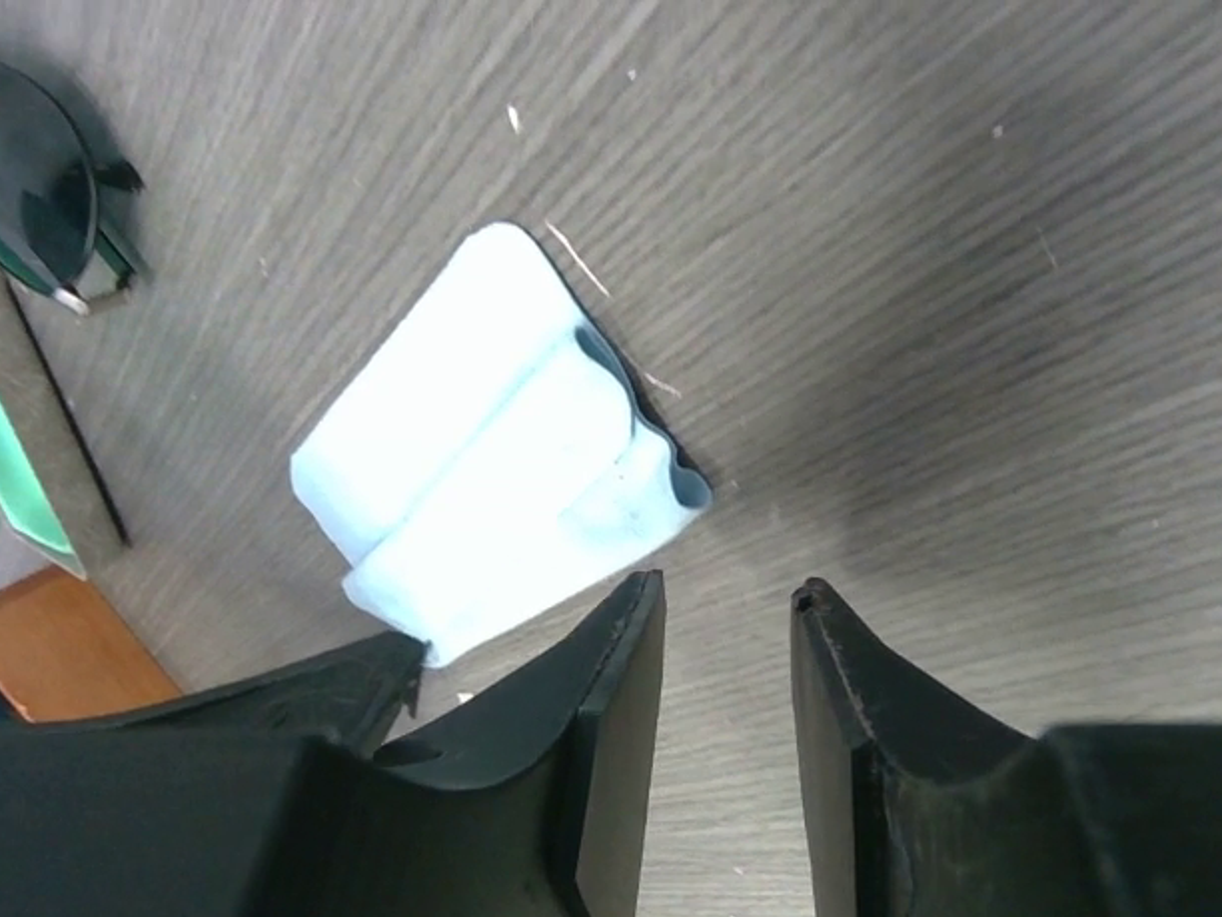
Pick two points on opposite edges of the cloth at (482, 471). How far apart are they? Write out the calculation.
True span ~ 7.1 cm
Opposite edges: (389, 331), (568, 599)
Apparent span = sqrt((568 - 389)**2 + (599 - 331)**2) = 322 px
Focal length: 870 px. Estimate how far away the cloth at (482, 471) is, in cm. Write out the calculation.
Depth = focal length * true span / apparent span = 870 * 7.1 / 322 = 19.2 cm
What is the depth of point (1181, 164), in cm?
9.9
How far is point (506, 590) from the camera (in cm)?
20.7
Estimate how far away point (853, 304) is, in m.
0.129
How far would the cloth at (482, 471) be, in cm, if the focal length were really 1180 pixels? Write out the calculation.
Depth = focal length * true span / apparent span = 1180 * 7.1 / 322 = 26.0 cm
